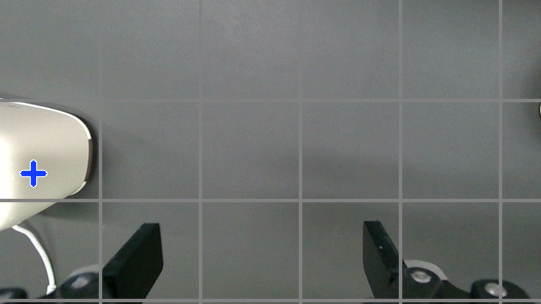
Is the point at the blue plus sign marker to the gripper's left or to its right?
left
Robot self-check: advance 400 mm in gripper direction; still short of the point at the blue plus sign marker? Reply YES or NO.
NO
